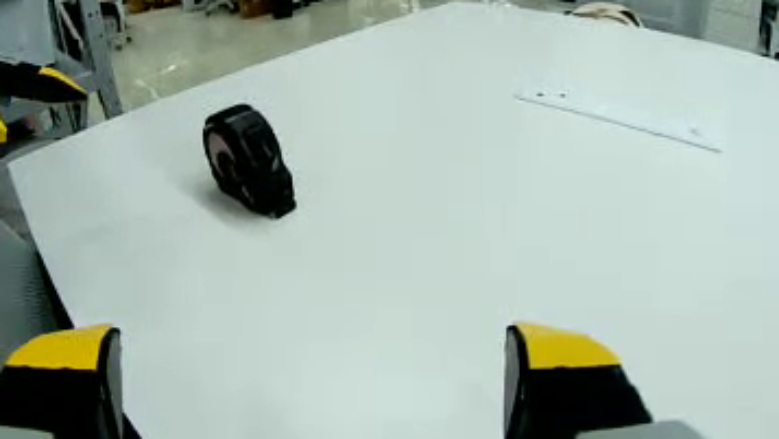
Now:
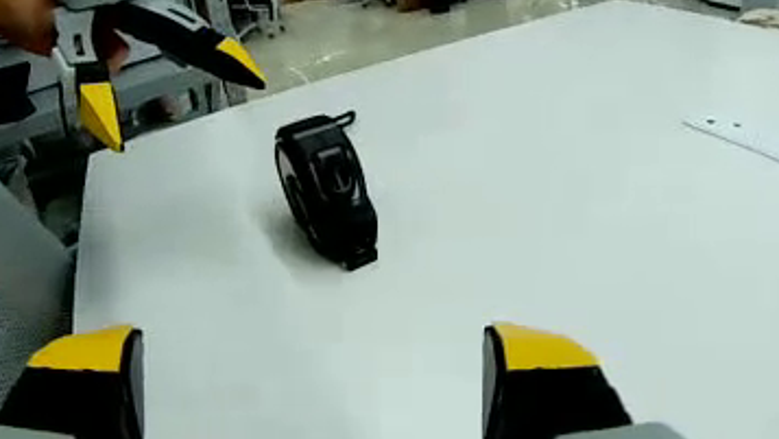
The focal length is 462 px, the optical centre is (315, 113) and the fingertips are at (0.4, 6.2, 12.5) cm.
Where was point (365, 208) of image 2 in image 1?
[282, 171]
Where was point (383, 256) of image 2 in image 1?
[301, 206]
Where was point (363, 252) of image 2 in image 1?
[285, 203]
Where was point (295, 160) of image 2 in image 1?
[229, 138]
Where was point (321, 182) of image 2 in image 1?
[252, 152]
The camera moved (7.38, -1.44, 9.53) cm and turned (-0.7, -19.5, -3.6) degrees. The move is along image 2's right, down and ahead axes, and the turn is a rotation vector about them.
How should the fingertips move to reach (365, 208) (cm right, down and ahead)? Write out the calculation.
Match in image 1: (282, 171)
Lens distortion: small
Corrected for the turn = (282, 171) rotated by (0.7, 19.5, 3.6) degrees = (439, 170)
Shift in x = 439 - 365 = 74 px
Pixels from centre = 439 - 315 = 124 px
Depth = (focal length × move right - pixels from centre × move ahead) / shift = (462 × 7.38 - 124 × 9.53) / 74 = (3409.56 - 1181.72) / 74 = 2227.84 / 74 = 30.1 cm
Right of the camera = (x - centre x) × depth / focal length = (365 - 315) × 30.1 / 462 = 3.3 cm
Down from the camera = (y - centre y) × depth / focal length = (208 - 113) × 30.1 / 462 = 6.2 cm
From the fingertips = (right, down, depth) - fingertips = (3.3, 6.2, 30.1) - (0.4, 6.2, 12.5) = (2.9, 0.0, 17.6) cm
Is that point where the fingertips would close? no
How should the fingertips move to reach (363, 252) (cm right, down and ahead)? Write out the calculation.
Match in image 1: (285, 203)
Lens distortion: small
Corrected for the turn = (285, 203) rotated by (0.7, 19.5, 3.6) degrees = (440, 203)
Shift in x = 440 - 363 = 77 px
Pixels from centre = 440 - 315 = 125 px
Depth = (focal length × move right - pixels from centre × move ahead) / shift = (462 × 7.38 - 125 × 9.53) / 77 = (3409.56 - 1191.25) / 77 = 2218.31 / 77 = 28.8 cm
Right of the camera ≈ 3.1 cm
Down from the camera ≈ 9.0 cm
From the fingertips = (right, down, depth) - fingertips = (3.1, 9.0, 28.8) - (0.4, 6.2, 12.5) = (2.7, 2.8, 16.3) cm
Is that point where the fingertips would close? no
